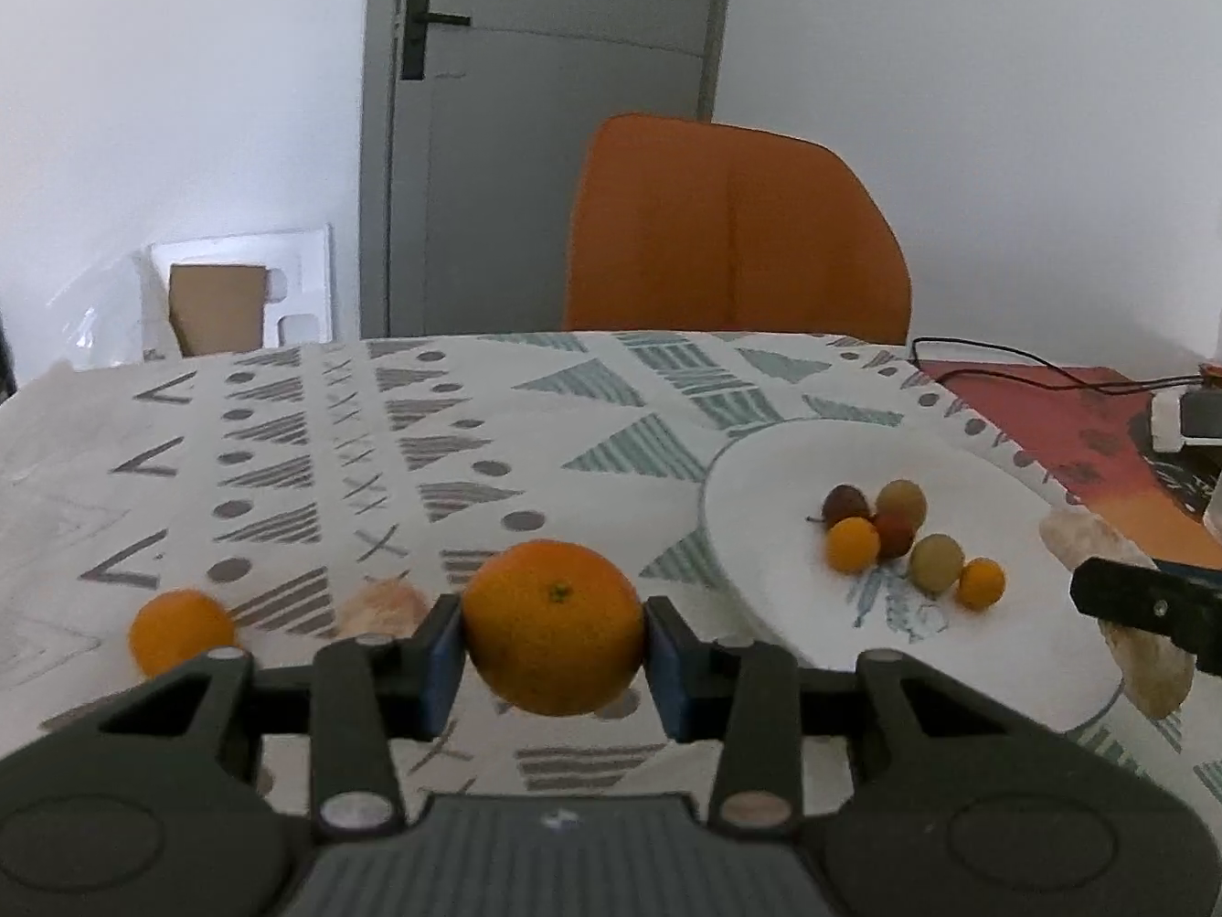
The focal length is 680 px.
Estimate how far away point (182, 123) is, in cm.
123.4
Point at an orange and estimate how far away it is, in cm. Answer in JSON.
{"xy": [552, 617], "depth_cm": 13.0}
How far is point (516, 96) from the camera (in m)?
1.444
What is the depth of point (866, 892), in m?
0.045
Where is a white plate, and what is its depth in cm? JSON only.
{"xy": [1034, 655], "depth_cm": 22.9}
